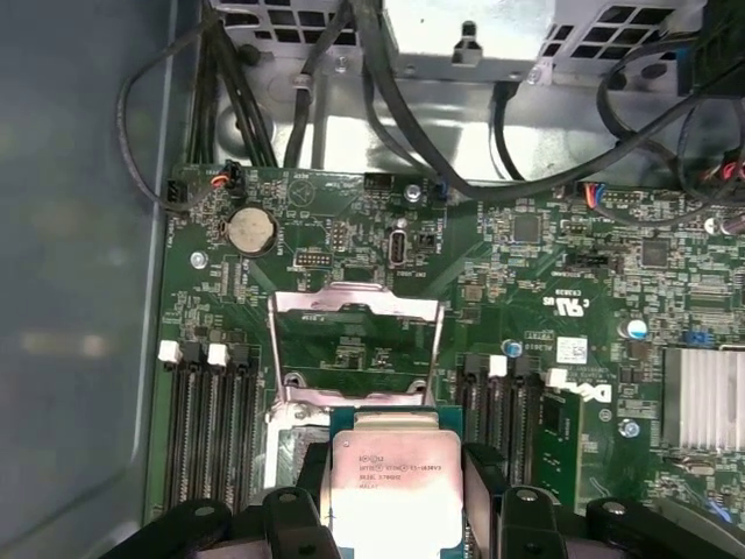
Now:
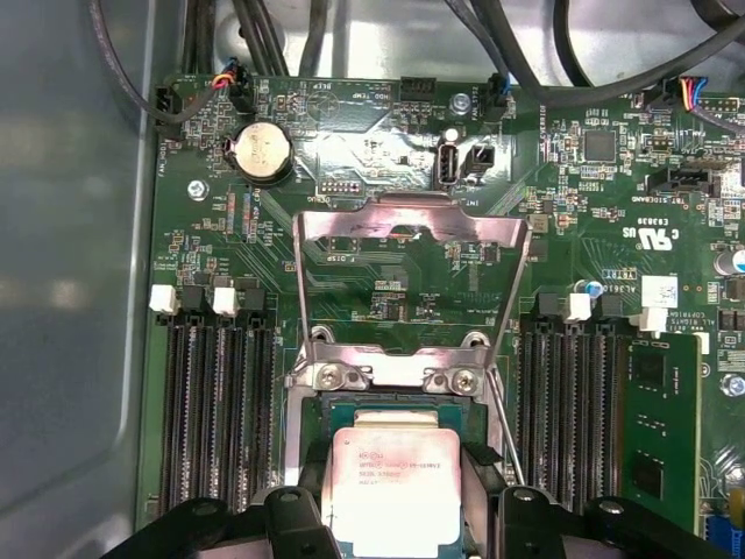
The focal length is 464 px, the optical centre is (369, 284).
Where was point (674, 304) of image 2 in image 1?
[583, 361]
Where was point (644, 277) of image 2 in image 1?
[559, 338]
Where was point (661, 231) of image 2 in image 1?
[575, 300]
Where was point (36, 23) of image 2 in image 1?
[82, 161]
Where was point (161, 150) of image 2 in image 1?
[170, 226]
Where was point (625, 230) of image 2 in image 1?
[545, 299]
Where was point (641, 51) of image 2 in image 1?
[569, 146]
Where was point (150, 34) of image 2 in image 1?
[163, 134]
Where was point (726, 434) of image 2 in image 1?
[622, 467]
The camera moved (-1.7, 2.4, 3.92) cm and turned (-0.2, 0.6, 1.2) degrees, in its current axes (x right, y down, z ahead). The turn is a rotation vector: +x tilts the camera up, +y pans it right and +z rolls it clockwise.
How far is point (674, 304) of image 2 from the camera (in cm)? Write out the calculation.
Match in image 1: (583, 361)
Lens distortion: small
Without the rotation = (583, 361) rotated by (0.2, -0.6, -1.2) degrees = (579, 355)
Disparity in x = 579 − 674 = -95 px
Pixels from centre = 579 − 369 = 210 px
Depth = (focal length × move right − pixels from centre × move ahead) / disparity = (464 × (-1.7) − 210 × 3.92) / (-95) = (-788.8 − 823.2) / (-95) = -1612 / (-95) = 17.0 cm
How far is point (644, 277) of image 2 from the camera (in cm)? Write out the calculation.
Match in image 1: (559, 338)
Lens distortion: small
Without the rotation = (559, 338) rotated by (0.2, -0.6, -1.2) degrees = (554, 332)
Disparity in x = 554 − 644 = -90 px
Pixels from centre = 554 − 369 = 185 px
Depth = (focal length × move right − pixels from centre × move ahead) / disparity = (464 × (-1.7) − 185 × 3.92) / (-90) = (-788.8 − 725.2) / (-90) = -1514 / (-90) = 16.8 cm
